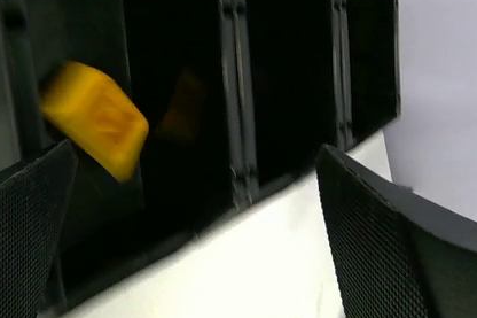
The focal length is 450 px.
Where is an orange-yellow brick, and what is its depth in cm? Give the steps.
Position in the image: (84, 102)
Edge pixels: (56, 79), (139, 151)
Size in the image = sqrt((139 - 56)^2 + (151 - 79)^2) = 110 px
Physical size ≈ 6.0 cm
Distance = focal length * physical size / size in the image = 450 * 6.0 / 110 = 24.5 cm
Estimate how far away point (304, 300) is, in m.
0.459
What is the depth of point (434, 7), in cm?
51.1
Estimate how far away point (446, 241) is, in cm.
7.1
